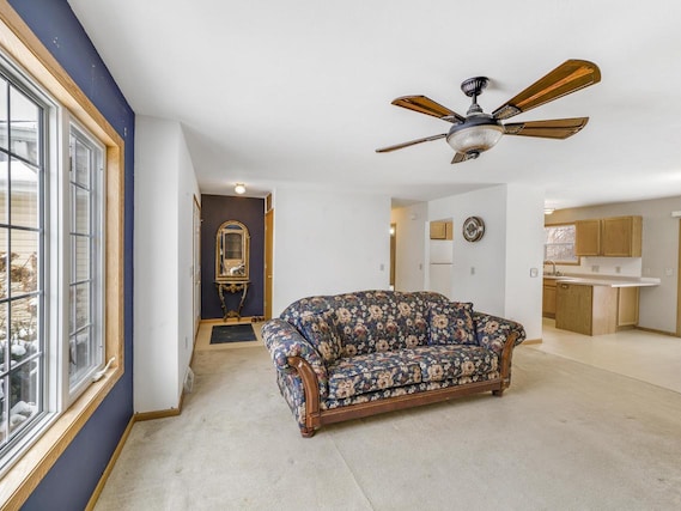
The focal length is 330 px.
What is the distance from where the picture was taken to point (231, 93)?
209 centimetres

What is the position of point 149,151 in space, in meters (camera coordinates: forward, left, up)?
(2.48, 1.44, 0.78)

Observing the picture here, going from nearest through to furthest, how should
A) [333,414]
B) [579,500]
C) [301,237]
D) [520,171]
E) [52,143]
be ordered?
[52,143], [579,500], [333,414], [520,171], [301,237]

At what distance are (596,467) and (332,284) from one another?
404cm

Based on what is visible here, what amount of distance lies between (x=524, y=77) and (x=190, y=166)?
302 centimetres

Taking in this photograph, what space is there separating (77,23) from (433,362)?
2.95 meters

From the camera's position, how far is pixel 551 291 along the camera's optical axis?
6.65m

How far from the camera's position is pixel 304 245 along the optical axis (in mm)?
5432

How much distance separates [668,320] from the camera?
18.4 ft

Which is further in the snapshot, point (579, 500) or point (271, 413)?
point (271, 413)

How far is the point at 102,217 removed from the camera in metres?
2.00

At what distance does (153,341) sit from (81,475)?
1.06 meters

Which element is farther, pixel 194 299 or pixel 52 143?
pixel 194 299

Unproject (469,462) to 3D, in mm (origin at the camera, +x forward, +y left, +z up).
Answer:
(2085, -798, -1283)

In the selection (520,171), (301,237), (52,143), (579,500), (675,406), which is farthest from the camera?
(301,237)

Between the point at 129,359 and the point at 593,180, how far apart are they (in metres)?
5.43

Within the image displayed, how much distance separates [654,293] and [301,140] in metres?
6.58

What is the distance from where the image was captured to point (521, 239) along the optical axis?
476 cm

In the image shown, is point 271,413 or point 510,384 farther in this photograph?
point 510,384

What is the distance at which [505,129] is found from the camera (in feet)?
6.34

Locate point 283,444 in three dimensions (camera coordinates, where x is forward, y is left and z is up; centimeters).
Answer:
(224, 39, -127)

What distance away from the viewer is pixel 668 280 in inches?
221

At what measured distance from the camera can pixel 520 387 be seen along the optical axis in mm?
3264
